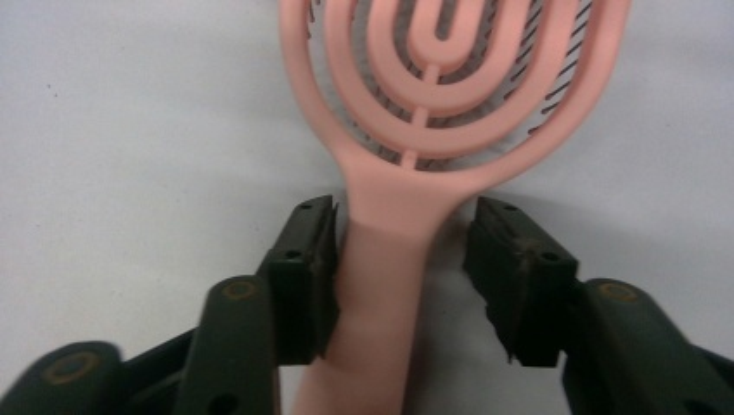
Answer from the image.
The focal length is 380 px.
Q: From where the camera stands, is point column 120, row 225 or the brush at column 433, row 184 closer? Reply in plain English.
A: It's the brush at column 433, row 184.
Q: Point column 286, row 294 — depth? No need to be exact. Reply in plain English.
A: Approximately 7 centimeters.
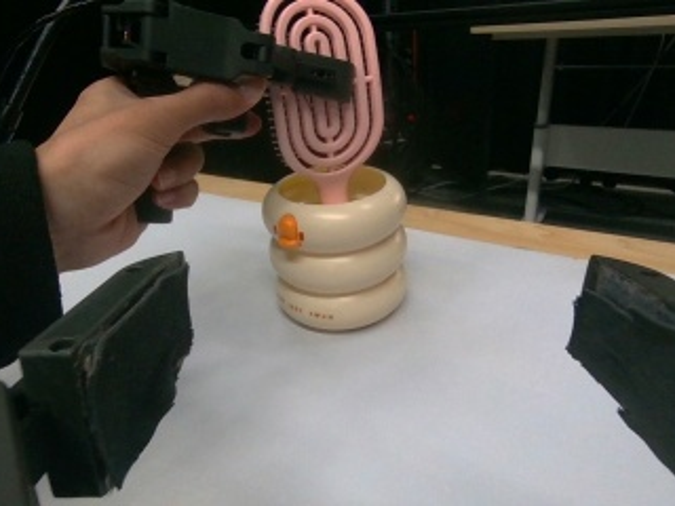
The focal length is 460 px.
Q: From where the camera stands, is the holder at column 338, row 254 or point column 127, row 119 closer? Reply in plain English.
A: It's point column 127, row 119.
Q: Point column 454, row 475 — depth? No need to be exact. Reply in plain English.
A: Approximately 23 centimeters.
